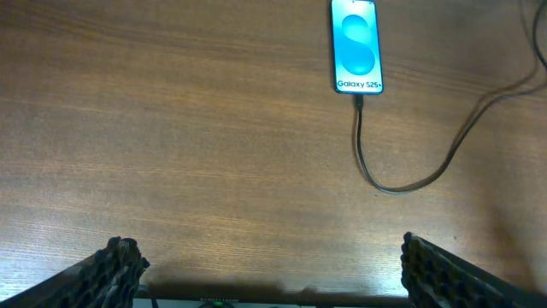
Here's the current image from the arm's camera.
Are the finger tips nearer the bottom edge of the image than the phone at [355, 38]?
Yes.
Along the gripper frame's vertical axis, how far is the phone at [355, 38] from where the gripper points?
Move the gripper 4.6 centimeters up.
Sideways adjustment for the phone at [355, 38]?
Probably 12.7 centimeters to the right.
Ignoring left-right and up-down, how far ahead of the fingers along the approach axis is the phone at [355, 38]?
The phone at [355, 38]: 39.4 centimeters.
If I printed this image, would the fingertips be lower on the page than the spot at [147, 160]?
Yes.
